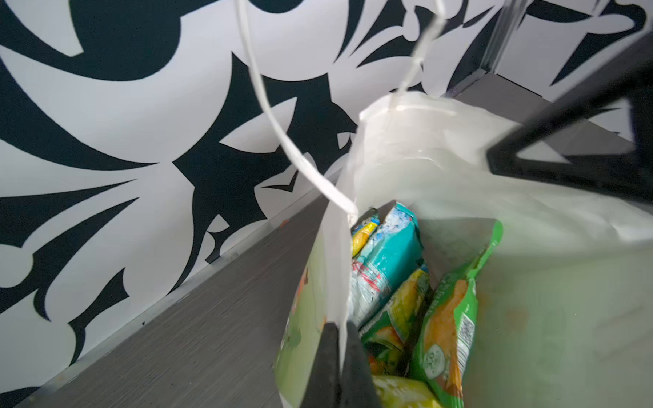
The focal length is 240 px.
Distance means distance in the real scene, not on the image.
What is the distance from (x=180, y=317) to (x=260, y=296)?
11.9 centimetres

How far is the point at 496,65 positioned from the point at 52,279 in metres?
0.896

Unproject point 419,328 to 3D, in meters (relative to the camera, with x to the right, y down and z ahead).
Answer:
(0.084, 0.104, 0.217)

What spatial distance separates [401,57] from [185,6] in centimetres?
33.4

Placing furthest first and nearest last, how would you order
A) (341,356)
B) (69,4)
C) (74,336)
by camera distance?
(74,336) → (69,4) → (341,356)

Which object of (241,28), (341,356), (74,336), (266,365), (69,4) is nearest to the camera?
(341,356)

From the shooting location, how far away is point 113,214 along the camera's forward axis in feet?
0.951

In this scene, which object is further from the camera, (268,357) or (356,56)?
(356,56)

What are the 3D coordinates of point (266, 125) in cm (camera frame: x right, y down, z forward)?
(-8.1, -10.2, 33.9)

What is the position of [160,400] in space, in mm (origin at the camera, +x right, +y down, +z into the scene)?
(-212, 234, 329)

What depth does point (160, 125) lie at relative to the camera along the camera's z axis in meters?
0.263

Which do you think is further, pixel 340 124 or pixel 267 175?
pixel 340 124

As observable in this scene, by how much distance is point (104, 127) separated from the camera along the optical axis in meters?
0.236

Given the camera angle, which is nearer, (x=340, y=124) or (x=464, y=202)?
(x=464, y=202)

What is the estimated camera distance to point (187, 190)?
0.327m

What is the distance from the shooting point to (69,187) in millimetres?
249

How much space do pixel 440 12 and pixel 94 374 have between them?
2.420 ft

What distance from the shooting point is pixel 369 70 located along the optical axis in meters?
0.390

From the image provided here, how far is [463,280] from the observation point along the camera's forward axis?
0.600ft

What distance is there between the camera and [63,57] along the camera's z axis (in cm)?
19.4

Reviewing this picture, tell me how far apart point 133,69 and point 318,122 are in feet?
0.763

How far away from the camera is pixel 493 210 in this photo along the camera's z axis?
177 millimetres

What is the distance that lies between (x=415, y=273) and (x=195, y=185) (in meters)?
0.288
